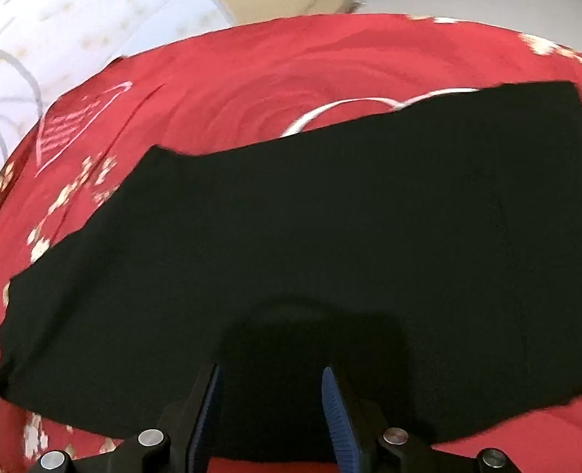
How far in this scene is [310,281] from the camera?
0.179 metres

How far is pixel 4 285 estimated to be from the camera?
0.367 meters

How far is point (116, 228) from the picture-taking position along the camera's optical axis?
0.257 meters

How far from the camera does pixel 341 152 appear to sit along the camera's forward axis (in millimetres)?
207

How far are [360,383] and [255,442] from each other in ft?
0.212

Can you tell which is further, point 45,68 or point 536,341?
point 45,68

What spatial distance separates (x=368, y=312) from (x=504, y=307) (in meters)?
0.068

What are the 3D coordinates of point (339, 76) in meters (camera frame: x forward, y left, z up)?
(0.256, -0.041, 0.134)

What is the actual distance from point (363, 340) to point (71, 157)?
0.474 m

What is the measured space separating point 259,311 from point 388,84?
19.2 centimetres

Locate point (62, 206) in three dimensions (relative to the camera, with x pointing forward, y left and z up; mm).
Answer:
(362, 291, 50)

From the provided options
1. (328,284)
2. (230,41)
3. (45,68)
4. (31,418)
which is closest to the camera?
(328,284)

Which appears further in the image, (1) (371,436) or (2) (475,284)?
(2) (475,284)

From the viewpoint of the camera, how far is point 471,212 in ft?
0.515

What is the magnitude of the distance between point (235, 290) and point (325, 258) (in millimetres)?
58

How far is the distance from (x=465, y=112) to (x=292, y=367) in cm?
18.6

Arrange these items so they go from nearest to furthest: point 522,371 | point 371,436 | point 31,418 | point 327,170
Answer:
point 371,436 → point 522,371 → point 327,170 → point 31,418

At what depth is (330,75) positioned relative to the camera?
0.262m

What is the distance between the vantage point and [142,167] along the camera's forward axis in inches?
10.54

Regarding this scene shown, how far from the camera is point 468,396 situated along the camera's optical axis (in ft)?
0.403

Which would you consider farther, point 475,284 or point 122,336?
point 122,336

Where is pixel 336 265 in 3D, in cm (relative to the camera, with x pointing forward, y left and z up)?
(17.7, -2.4, -1.5)

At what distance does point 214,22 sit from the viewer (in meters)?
0.808
